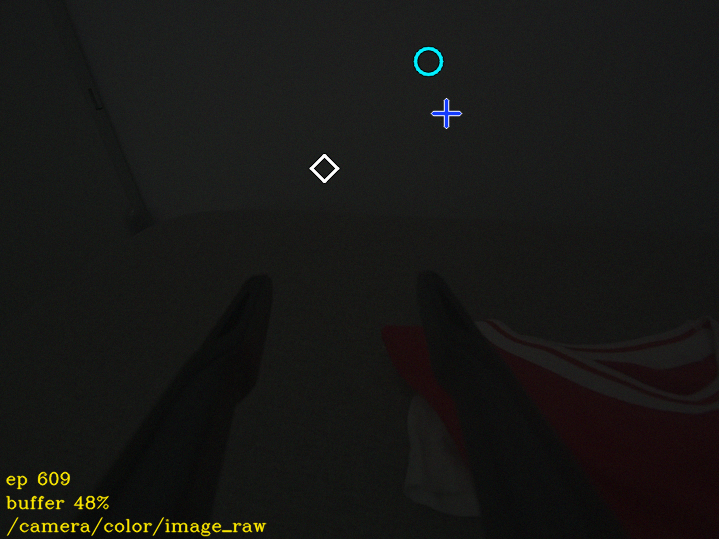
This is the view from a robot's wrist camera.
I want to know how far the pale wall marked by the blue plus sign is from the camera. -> 509 mm
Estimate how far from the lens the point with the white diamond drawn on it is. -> 602 mm
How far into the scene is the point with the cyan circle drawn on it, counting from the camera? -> 478 mm
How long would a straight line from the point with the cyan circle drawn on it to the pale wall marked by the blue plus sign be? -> 72 mm
